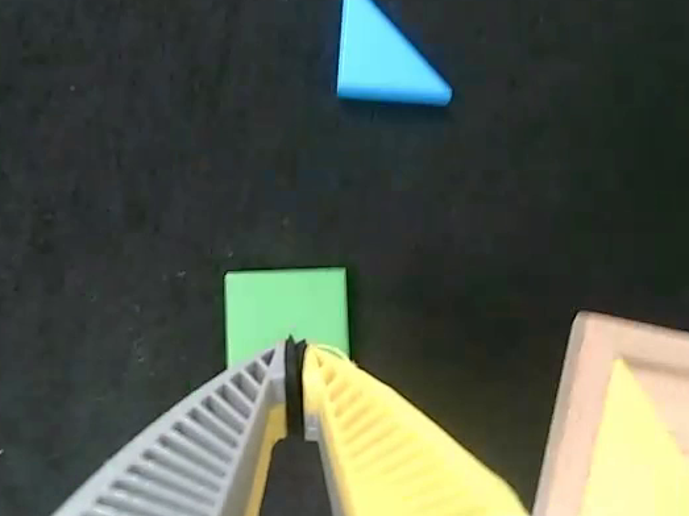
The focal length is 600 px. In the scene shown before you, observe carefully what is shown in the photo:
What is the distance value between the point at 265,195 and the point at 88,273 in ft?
0.192

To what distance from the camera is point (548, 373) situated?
18.3cm

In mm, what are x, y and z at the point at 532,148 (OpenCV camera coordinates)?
(57, -33, 186)

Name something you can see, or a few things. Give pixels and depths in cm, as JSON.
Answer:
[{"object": "blue triangle", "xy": [384, 58], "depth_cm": 17.7}, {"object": "green square", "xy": [286, 307], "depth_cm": 17.2}]

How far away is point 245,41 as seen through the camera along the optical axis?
0.607 ft

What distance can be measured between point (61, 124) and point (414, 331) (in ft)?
0.409

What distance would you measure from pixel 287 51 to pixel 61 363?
117mm

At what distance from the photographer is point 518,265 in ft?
0.604

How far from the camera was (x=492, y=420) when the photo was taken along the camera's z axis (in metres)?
0.181

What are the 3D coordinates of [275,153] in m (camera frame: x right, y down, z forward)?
(-0.021, -0.032, 0.183)

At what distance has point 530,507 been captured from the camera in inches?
7.08

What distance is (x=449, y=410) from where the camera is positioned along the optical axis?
0.181 m

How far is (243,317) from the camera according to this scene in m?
0.171

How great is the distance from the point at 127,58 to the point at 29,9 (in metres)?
0.034

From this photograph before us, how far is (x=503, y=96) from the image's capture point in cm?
18.6
